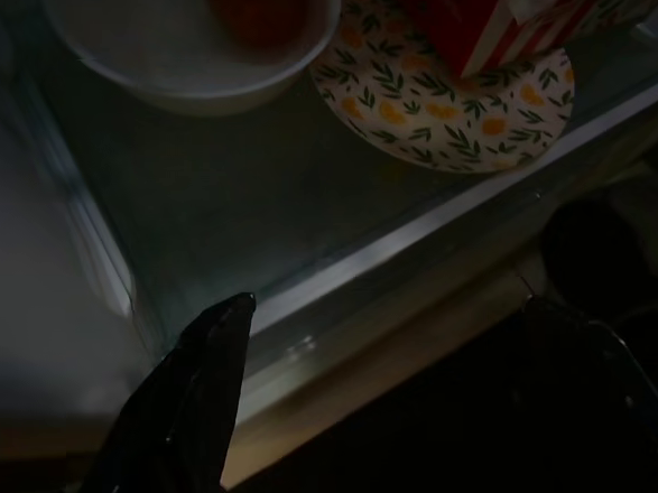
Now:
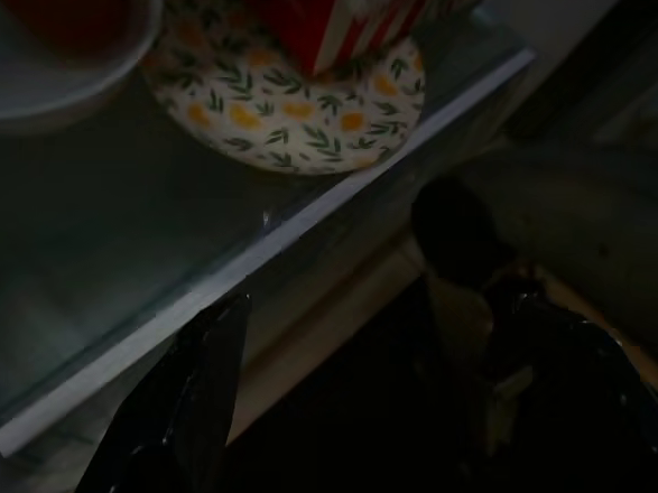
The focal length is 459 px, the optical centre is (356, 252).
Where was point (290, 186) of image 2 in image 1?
[427, 182]
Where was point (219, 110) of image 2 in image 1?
[370, 105]
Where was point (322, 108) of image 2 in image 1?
[465, 111]
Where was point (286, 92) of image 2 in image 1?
[432, 94]
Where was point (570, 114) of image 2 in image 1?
out of view
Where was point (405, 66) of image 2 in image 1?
[554, 77]
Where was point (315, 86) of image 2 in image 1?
[461, 91]
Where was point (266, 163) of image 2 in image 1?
[407, 156]
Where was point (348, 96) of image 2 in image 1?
[492, 102]
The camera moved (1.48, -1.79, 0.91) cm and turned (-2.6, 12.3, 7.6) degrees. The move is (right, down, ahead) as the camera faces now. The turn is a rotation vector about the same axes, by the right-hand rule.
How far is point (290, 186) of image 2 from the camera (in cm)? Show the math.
Match in image 1: (427, 182)
Lens distortion: small
Corrected for the turn = (427, 182) rotated by (2.6, -12.3, -7.6) degrees = (317, 159)
Parallax in x = 317 - 290 = 27 px
Pixels from centre = 317 - 356 = -39 px
Depth = (focal length * move right - pixels from centre * move ahead) / parallax = (459 * 1.48 - (-39) * 0.91) / 27 = (679.32 - (-35.49)) / 27 = 714.81 / 27 = 26.5 cm
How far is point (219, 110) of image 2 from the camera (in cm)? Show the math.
Match in image 1: (370, 105)
Lens distortion: small
Corrected for the turn = (370, 105) rotated by (2.6, -12.3, -7.6) degrees = (248, 84)
Parallax in x = 248 - 219 = 29 px
Pixels from centre = 248 - 356 = -108 px
Depth = (focal length * move right - pixels from centre * move ahead) / parallax = (459 * 1.48 - (-108) * 0.91) / 29 = (679.32 - (-98.28)) / 29 = 777.6 / 29 = 26.8 cm
